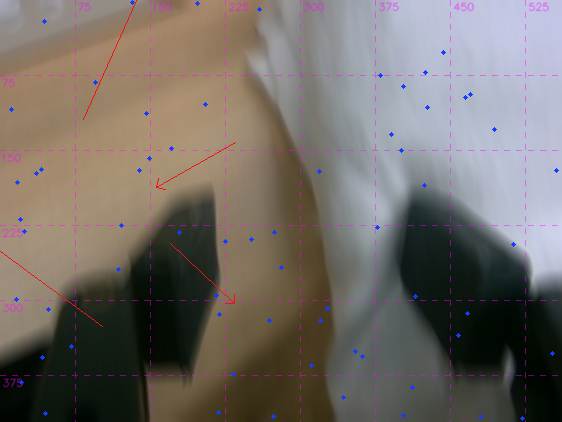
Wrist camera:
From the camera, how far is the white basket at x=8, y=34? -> Its depth is about 145 mm.
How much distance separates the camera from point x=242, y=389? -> Depth: 113 mm.
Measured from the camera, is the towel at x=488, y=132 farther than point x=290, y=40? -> No
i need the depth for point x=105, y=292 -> Somewhere near 69 mm.
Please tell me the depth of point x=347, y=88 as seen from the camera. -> 105 mm from the camera.
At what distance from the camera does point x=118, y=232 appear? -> Estimated at 129 mm.
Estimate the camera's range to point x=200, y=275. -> Its depth is about 88 mm.
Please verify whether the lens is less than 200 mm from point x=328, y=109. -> Yes
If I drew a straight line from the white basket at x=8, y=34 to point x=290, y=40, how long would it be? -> Best guess: 110 mm.
